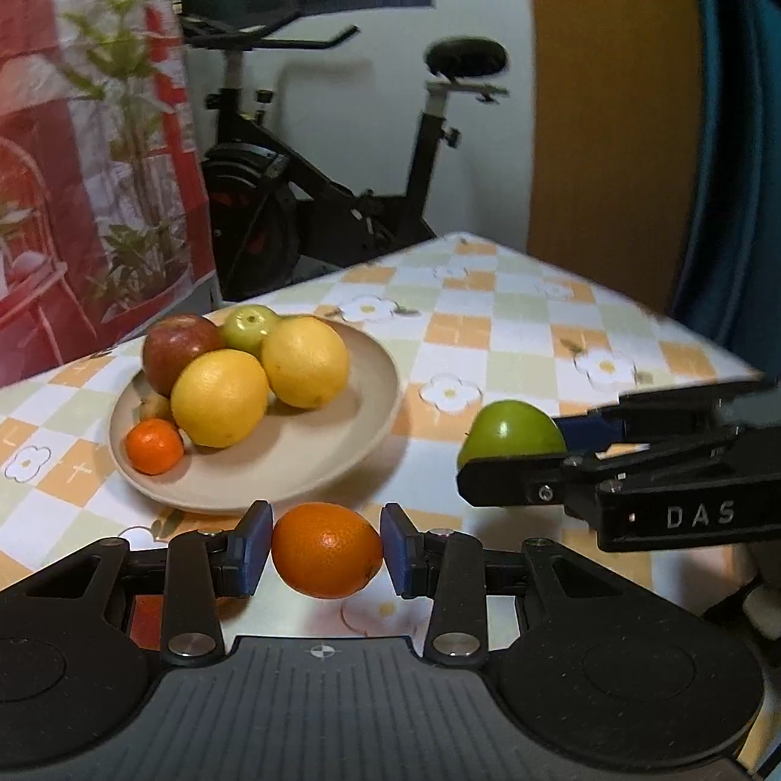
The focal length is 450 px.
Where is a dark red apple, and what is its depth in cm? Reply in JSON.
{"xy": [180, 352], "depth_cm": 29.8}
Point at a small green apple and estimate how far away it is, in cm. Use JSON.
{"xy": [249, 328], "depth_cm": 32.8}
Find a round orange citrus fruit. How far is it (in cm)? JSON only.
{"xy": [327, 559], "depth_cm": 13.6}
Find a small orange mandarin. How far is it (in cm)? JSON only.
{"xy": [154, 446], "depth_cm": 26.4}
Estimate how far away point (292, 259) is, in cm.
132.7
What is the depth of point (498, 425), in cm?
18.6
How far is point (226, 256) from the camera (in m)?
1.369
